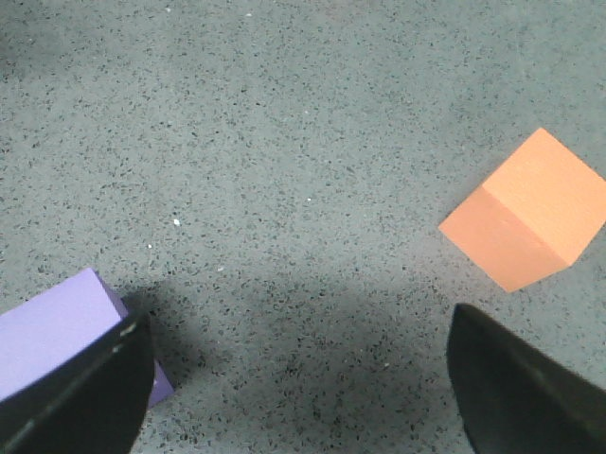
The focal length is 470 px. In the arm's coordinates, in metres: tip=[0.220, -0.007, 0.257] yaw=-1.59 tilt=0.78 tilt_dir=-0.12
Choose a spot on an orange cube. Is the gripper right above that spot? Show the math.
Orange cube: pixel (526, 212)
Going straight down, the gripper lands at: (283, 388)
Error right in the picture ≈ 0.126 m
Error up in the picture ≈ 0.082 m
Picture right, in the arm's axes = (cos(yaw), sin(yaw)) = (cos(-1.59), sin(-1.59)) = (-0.019, -1.000)
Picture up, in the arm's axes = (-sin(yaw), cos(yaw)) = (1.000, -0.019)
Move = error right · picture right + error up · picture up = 0.126 · (-0.019, -1.000) + 0.082 · (1.000, -0.019) = (0.080, -0.128) m
Goal = tip + move = (0.220, -0.007) + (0.080, -0.128) = (0.300, -0.135) m
Distance to move = √(0.080² + (-0.128)²) = 0.151 m
Lined up (within 0.02 m)? 0.151 ≥ 0.02, so no
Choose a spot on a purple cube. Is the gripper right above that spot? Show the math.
Purple cube: pixel (48, 346)
Going straight down, the gripper lands at: (283, 388)
Error right in the picture ≈ -0.098 m
Error up in the picture ≈ 0.012 m
Picture right, in the arm's axes = (cos(yaw), sin(yaw)) = (cos(-1.59), sin(-1.59)) = (-0.019, -1.000)
Picture up, in the arm's axes = (-sin(yaw), cos(yaw)) = (1.000, -0.019)
Move = error right · picture right + error up · picture up = -0.098 · (-0.019, -1.000) + 0.012 · (1.000, -0.019) = (0.014, 0.098) m
Goal = tip + move = (0.220, -0.007) + (0.014, 0.098) = (0.234, 0.091) m
Distance to move = √(0.014² + 0.098²) = 0.099 m
Lined up (within 0.02 m)? 0.099 ≥ 0.02, so no
